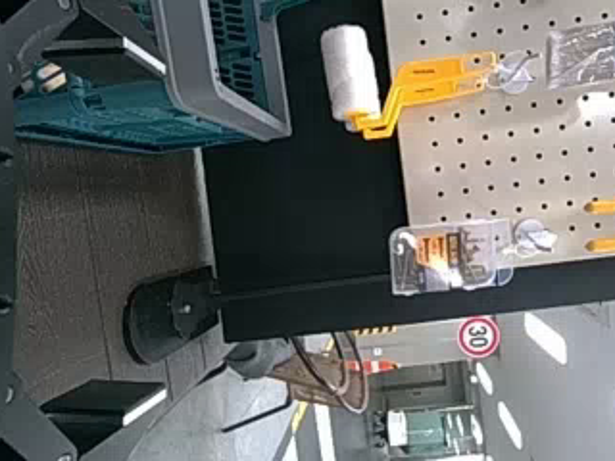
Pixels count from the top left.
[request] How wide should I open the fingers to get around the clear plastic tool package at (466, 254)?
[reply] 6.3 cm wide.
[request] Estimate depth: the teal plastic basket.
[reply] Approximately 30.5 cm.
